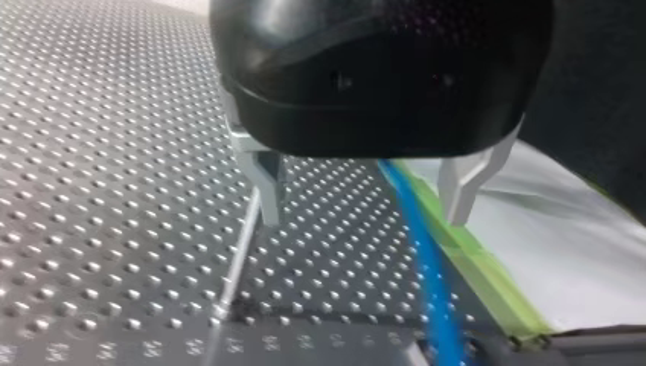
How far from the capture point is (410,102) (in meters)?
0.083

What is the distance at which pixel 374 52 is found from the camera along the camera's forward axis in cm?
7.6

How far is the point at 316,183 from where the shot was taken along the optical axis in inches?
16.30

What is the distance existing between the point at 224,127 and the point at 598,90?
59.2cm

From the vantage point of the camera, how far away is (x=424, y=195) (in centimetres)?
46.9

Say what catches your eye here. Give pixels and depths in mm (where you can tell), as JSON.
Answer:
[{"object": "blue cable", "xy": [425, 252]}, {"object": "thin upright post", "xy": [239, 252], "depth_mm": 236}]

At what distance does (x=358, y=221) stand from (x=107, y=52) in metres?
0.338

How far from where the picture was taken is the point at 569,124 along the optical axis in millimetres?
755

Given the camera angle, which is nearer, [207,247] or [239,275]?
[239,275]

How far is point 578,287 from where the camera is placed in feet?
1.380

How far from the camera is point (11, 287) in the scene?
0.734ft

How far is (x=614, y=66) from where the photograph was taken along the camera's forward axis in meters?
0.696

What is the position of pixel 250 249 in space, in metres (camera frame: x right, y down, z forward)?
(-0.040, 0.027, 0.236)

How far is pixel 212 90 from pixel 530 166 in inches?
18.85

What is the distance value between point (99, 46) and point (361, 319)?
42.4cm

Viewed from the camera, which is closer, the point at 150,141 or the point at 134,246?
the point at 134,246

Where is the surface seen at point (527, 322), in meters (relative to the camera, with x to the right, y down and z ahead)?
(0.149, 0.093, 0.346)

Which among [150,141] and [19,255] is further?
[150,141]
